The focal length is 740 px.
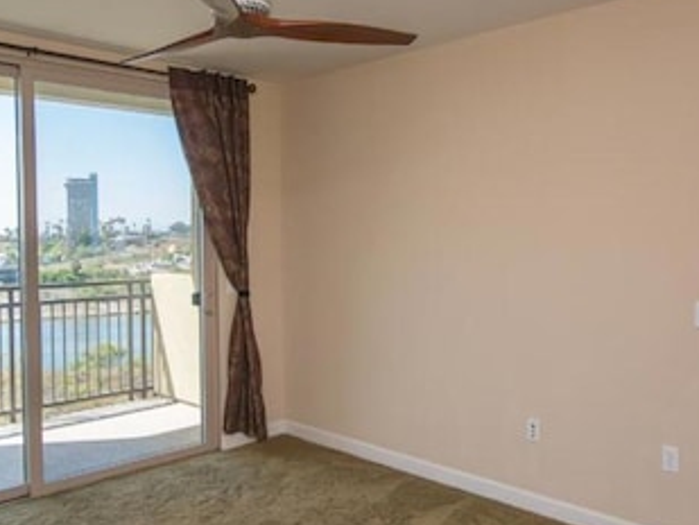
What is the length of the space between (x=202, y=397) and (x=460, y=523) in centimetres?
208

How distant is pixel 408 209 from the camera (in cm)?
459

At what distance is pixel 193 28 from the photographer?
13.0 ft

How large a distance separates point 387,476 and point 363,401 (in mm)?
585

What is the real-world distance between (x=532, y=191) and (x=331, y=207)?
1.55 metres

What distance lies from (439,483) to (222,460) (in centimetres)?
142

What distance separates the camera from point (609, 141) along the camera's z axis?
368 centimetres

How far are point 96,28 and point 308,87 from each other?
1.67 meters

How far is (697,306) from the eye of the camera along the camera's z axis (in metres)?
3.40

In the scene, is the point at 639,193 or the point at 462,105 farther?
the point at 462,105

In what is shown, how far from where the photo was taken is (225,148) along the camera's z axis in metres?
4.96

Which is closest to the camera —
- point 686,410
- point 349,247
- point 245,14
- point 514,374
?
point 245,14

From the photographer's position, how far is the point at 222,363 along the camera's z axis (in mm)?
5094

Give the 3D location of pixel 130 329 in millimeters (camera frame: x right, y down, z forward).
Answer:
(-1567, 479, 5183)

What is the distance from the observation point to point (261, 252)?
5330 millimetres

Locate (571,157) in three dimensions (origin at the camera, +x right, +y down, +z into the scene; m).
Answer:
(1.09, -0.51, 3.82)

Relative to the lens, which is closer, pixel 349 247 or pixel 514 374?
pixel 514 374

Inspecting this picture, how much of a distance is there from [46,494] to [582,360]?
303cm

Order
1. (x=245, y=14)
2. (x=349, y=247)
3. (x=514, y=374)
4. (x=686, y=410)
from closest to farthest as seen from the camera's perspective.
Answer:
(x=245, y=14) → (x=686, y=410) → (x=514, y=374) → (x=349, y=247)

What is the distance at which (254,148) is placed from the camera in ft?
17.3

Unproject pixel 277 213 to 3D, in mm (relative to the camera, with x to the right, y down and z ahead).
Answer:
(-536, -345, 5434)

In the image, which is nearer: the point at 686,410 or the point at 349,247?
the point at 686,410

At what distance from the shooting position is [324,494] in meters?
4.16
